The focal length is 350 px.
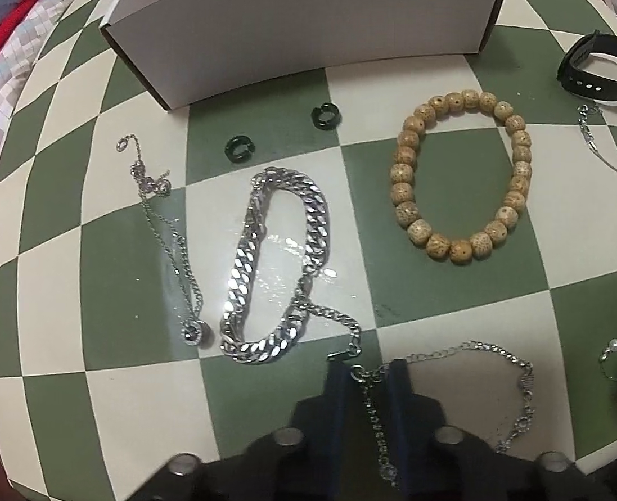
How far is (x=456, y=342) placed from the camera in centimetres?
12.3

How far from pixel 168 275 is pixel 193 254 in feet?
0.05

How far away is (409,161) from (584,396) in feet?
0.43

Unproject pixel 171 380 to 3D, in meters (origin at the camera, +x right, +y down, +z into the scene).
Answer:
(-0.064, 0.057, 0.140)

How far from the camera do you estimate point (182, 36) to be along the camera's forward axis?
5.10 inches

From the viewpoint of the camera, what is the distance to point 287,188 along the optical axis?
0.15 meters

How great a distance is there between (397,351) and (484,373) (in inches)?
1.47

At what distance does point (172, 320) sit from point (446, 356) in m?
0.12

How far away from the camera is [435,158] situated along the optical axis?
5.66 inches

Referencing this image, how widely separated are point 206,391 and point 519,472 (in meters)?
0.12

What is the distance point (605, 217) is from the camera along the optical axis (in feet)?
0.40

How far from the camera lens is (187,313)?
146mm

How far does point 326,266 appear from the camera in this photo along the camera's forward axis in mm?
140

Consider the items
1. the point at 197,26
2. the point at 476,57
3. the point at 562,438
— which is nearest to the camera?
the point at 562,438

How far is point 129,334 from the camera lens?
0.15 m

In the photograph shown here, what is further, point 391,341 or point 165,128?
point 165,128

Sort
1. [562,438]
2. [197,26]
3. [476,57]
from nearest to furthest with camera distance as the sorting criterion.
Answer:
[562,438]
[197,26]
[476,57]

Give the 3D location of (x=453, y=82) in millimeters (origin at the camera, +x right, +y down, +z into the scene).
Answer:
(71, -90, 153)

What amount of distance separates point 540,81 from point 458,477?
19.8cm

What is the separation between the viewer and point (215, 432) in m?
0.13

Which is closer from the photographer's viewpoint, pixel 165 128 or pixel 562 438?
pixel 562 438

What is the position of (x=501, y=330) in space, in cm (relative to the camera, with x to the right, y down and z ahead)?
(7.7, 3.2, 12.1)

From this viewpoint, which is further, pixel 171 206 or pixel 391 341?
pixel 171 206
